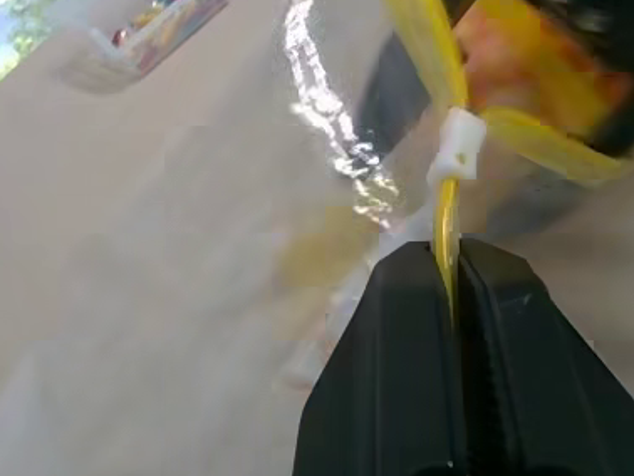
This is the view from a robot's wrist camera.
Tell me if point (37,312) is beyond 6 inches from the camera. yes
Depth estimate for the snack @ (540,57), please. Maybe 17.4 centimetres.
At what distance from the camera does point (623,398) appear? It's roughly 6.4 centimetres from the lens.
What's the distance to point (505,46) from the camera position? Roughly 17.7 centimetres.
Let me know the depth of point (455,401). The camera is 6.4 centimetres from point (455,401).
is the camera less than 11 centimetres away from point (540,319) yes
